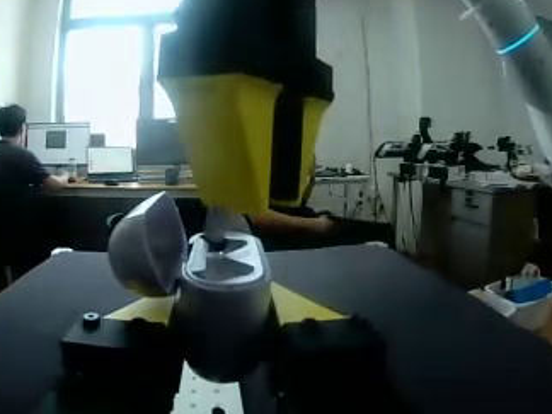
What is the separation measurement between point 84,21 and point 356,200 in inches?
106.51

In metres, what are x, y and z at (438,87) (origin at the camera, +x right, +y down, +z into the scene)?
(1.386, -0.925, 2.654)

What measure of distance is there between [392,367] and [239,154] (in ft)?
1.033

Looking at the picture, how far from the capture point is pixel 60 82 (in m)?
2.526

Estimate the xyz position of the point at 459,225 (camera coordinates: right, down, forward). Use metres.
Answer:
(1.010, 0.135, 1.796)

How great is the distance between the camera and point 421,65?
2.617 meters

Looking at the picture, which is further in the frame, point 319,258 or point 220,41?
point 319,258

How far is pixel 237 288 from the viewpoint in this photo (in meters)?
0.086

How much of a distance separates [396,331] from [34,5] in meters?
3.531

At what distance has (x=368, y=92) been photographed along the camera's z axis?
2893 mm

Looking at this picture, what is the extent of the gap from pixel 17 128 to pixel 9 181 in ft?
1.139

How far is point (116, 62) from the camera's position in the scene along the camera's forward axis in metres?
2.598

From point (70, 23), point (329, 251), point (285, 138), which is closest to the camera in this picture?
point (285, 138)

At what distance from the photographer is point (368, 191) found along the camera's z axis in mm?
2652

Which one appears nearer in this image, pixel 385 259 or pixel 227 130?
pixel 227 130

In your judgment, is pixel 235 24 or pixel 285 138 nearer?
pixel 235 24

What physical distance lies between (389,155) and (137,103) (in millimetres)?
1999

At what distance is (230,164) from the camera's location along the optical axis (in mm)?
86

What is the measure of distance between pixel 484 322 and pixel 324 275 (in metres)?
0.279

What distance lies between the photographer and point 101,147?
7.158 ft

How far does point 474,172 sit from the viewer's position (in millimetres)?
1786

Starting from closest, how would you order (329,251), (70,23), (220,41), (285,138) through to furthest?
(220,41) < (285,138) < (329,251) < (70,23)

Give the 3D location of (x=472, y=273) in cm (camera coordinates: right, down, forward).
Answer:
(103.0, 37.7, 165.5)
